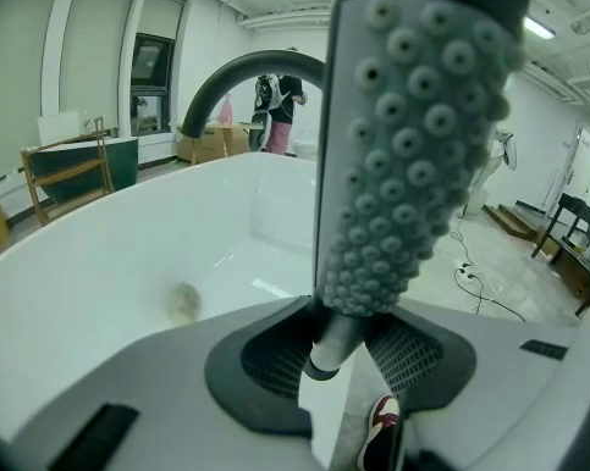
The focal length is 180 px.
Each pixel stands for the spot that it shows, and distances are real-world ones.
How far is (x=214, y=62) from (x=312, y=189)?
3.173 m

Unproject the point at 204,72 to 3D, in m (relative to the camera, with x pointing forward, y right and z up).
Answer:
(2.189, -1.562, 2.456)

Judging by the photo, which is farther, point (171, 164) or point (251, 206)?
point (171, 164)

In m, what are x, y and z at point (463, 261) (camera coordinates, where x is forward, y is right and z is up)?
(1.130, 1.346, -0.265)

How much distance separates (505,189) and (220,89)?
4242mm

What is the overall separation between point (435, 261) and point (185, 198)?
1.589m

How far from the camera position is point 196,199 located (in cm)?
73.6

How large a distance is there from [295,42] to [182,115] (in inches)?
88.94

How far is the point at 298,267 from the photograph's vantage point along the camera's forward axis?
3.076 feet

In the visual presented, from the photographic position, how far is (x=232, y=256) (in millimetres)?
948

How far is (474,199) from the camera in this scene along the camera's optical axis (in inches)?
73.96

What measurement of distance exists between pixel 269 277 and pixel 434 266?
113.6cm

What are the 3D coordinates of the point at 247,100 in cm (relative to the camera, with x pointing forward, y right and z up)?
(312.0, -105.5, 261.6)

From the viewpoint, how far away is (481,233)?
60.42 inches

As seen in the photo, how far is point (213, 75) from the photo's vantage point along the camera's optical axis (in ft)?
0.458

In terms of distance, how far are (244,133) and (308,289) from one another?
2232 mm

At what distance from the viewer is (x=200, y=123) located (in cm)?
17.0

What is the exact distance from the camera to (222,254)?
919 millimetres

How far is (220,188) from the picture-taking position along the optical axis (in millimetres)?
843

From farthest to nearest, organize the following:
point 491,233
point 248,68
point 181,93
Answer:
point 181,93 > point 491,233 > point 248,68

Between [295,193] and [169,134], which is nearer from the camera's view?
[295,193]

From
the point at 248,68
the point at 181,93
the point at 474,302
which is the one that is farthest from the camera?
the point at 181,93

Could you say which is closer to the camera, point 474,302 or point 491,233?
point 474,302
